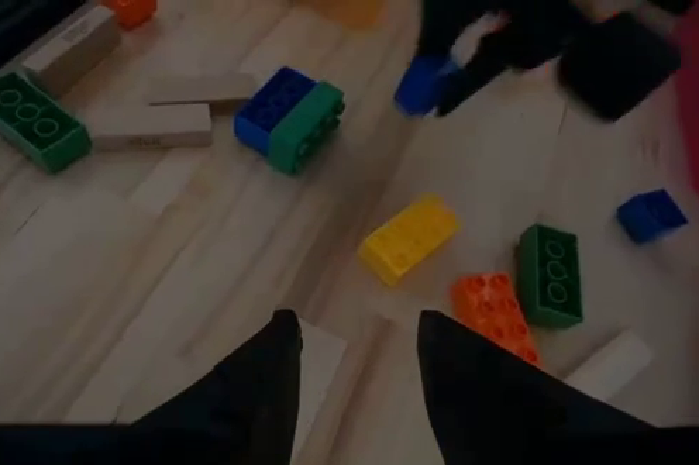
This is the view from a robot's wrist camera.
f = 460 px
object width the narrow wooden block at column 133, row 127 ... 0.027 m
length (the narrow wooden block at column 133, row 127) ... 0.075 m
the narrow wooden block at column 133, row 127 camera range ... 0.291 m
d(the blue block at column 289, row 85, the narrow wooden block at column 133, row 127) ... 0.110 m
